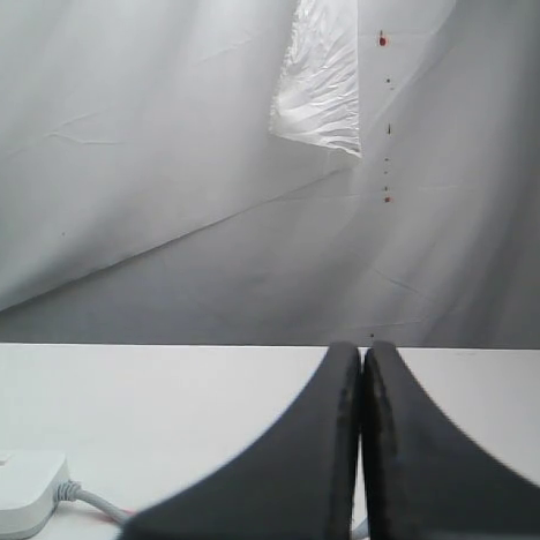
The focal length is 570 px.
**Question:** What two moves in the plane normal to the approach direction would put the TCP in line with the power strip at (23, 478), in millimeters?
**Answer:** 235 to the left, then 219 down

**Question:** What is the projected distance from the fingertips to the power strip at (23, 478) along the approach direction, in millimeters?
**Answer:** 229

